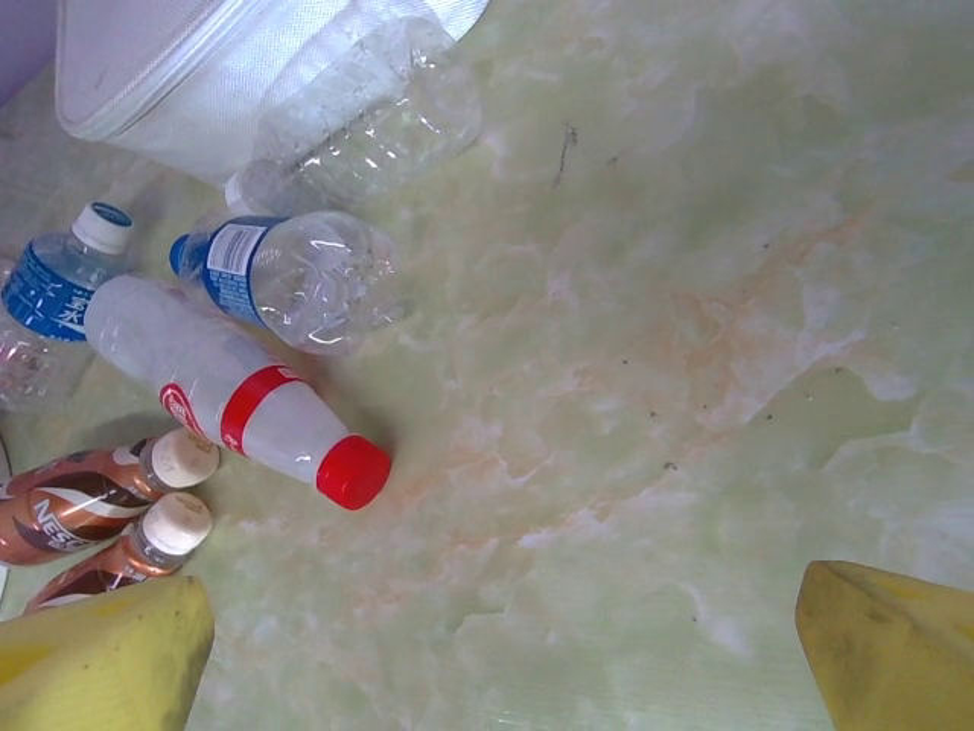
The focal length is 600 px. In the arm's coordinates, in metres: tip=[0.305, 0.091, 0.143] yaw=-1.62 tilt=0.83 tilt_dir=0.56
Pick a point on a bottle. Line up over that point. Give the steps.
Bottle: pixel (63, 267)
Going straight down, the gripper lands at: (706, 539)
Offset right in the image ≈ -0.370 m
Offset up in the image ≈ 0.166 m
Image right, in the arm's axes = (cos(yaw), sin(yaw)) = (cos(-1.62), sin(-1.62)) = (-0.049, -0.999)
Image up, in the arm's axes = (-sin(yaw), cos(yaw)) = (0.999, -0.049)
Move = offset right × image right + offset up × image up = -0.370 × (-0.049, -0.999) + 0.166 × (0.999, -0.049) = (0.184, 0.361) m
Target = tip + move = (0.305, 0.091) + (0.184, 0.361) = (0.489, 0.452) m
Length of the move = √(0.184² + 0.361²) = 0.405 m
Lined up before the move (within 0.02 m)? 0.405 ≥ 0.02, so no
